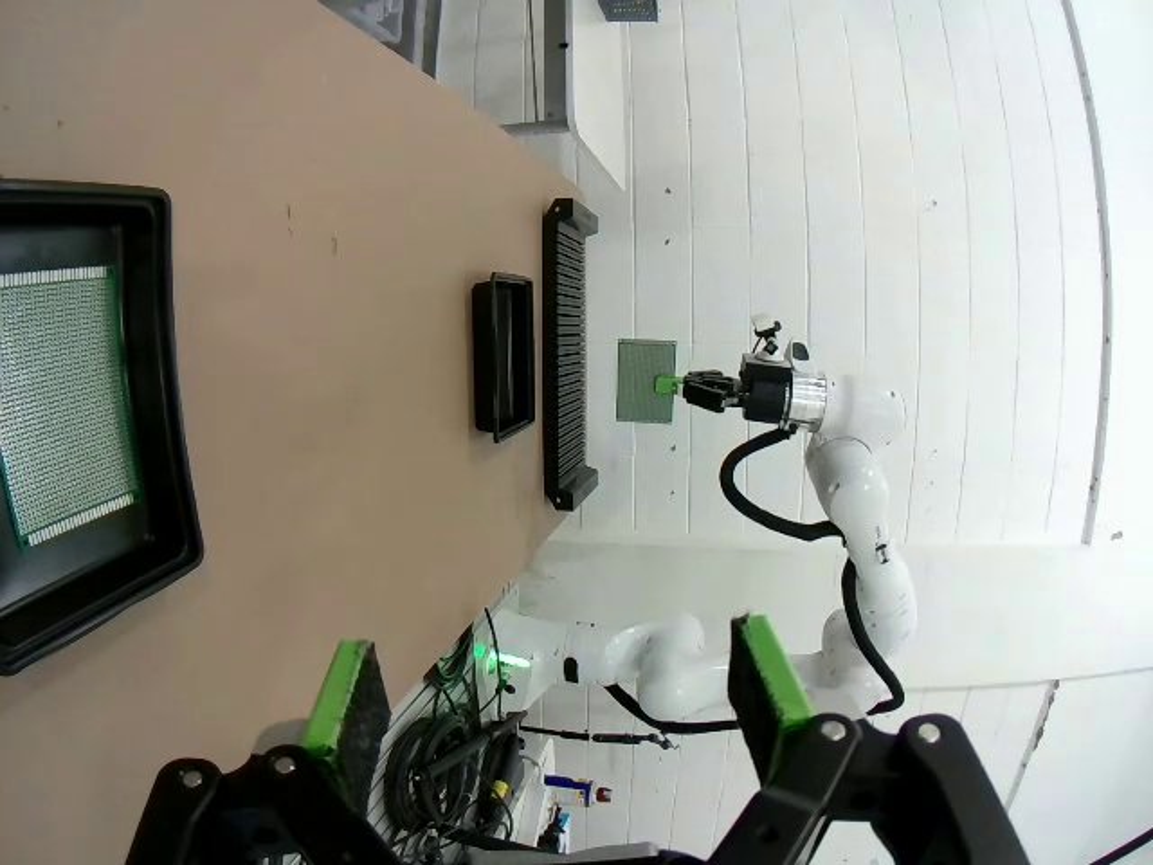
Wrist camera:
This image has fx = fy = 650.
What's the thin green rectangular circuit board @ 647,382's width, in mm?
Close to 71 mm.
